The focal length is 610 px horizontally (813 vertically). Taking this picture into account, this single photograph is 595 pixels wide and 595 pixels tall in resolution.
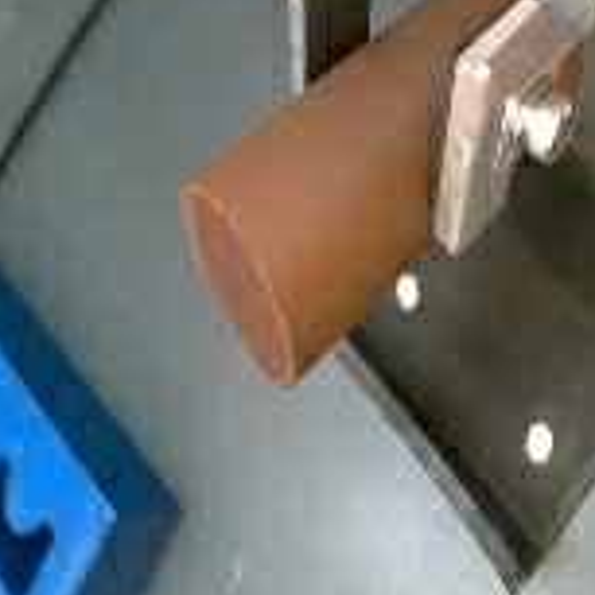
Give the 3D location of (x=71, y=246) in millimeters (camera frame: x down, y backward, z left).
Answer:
(-24, -392, 140)

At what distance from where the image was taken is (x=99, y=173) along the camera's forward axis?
15.46 inches

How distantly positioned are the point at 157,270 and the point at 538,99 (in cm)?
27.7

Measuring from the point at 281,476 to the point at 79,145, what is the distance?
218 mm

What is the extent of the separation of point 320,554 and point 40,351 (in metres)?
0.186

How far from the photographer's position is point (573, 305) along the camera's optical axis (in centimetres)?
24.8

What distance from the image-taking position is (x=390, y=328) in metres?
0.282

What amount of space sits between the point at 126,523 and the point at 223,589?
0.054 m

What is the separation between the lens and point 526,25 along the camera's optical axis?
0.111 m

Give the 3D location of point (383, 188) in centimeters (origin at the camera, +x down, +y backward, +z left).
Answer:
(-1.8, -13.3, -1.9)

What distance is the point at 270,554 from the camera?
29.9 centimetres

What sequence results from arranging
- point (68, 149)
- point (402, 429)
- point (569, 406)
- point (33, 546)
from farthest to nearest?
1. point (68, 149)
2. point (33, 546)
3. point (569, 406)
4. point (402, 429)

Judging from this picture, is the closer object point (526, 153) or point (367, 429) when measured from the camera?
point (526, 153)

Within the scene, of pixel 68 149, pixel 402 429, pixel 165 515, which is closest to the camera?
pixel 402 429

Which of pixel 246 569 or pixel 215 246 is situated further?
pixel 246 569

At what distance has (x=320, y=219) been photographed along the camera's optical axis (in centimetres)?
12.7

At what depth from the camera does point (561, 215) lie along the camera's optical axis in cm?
24.1

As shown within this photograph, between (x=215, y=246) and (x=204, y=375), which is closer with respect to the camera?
(x=215, y=246)

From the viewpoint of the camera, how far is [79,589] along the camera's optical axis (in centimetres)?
28.5

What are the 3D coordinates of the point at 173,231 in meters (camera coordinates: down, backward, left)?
(-0.029, -0.359, 0.071)

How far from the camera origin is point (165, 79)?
0.382 m

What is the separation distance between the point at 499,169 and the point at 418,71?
0.097 feet

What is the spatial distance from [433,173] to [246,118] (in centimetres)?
22.6
